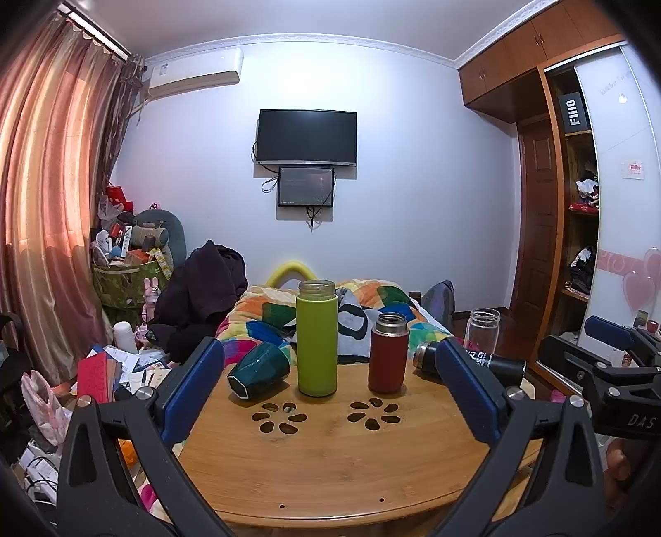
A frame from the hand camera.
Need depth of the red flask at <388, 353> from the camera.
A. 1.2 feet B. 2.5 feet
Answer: A
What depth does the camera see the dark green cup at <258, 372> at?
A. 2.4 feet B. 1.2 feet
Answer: B
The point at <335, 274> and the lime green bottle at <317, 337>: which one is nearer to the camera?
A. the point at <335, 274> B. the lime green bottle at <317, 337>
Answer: B
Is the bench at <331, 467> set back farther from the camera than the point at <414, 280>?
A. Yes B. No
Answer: B
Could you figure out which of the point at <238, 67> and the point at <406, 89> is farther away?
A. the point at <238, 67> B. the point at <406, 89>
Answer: B
